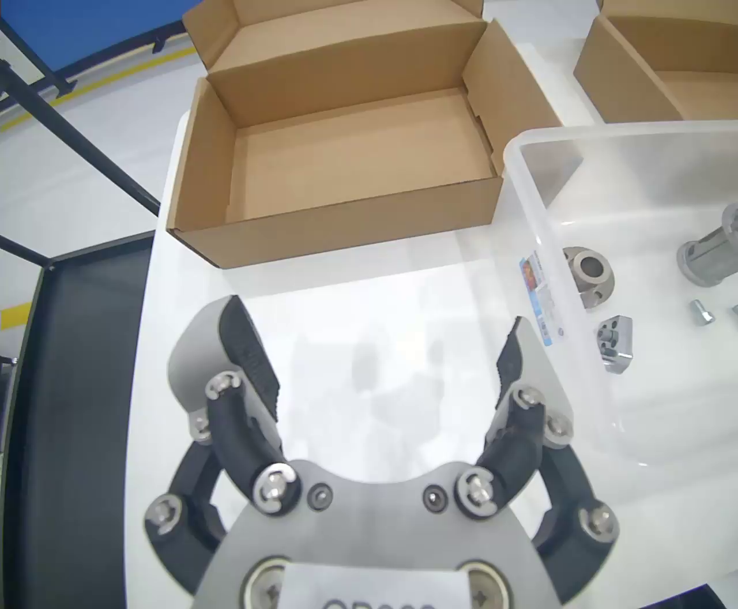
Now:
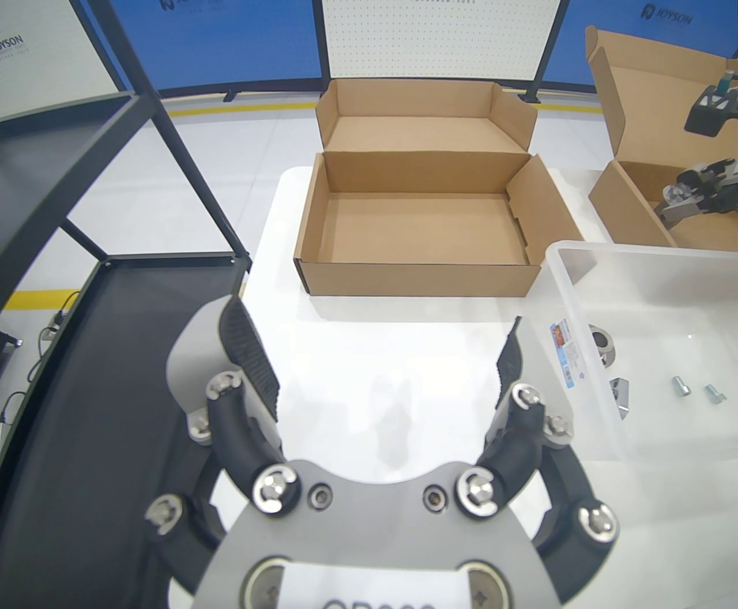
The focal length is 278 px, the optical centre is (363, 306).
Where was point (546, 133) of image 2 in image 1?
[529, 15]
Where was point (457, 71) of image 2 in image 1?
out of view
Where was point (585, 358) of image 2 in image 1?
[561, 306]
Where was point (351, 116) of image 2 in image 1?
[256, 22]
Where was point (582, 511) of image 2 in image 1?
on the gripper
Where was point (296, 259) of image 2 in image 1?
[171, 230]
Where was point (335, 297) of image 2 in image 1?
[253, 265]
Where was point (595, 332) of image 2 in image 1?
[586, 258]
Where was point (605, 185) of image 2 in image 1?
[591, 51]
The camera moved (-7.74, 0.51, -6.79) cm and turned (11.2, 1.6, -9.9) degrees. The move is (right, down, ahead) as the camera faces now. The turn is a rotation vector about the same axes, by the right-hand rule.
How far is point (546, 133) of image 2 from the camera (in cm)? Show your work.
Same point in image 1: (529, 15)
Lens distortion: too large to triangulate
Estimated depth ≈ 146.8 cm
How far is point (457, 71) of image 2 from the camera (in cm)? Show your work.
Same point in image 1: out of view, so can't triangulate
Estimated depth ≈ 152.1 cm
